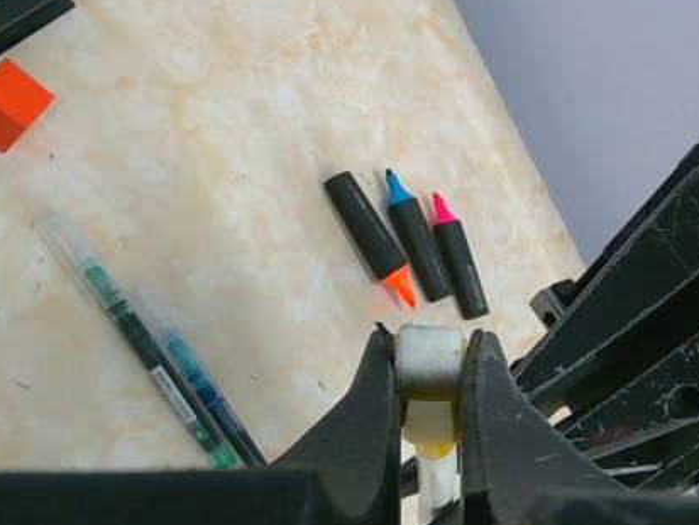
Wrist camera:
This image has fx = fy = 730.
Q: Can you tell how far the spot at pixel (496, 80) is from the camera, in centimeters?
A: Roughly 77.5 cm.
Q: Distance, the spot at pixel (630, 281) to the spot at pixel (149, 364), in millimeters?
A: Close to 234 mm.
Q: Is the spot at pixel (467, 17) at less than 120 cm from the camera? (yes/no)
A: yes
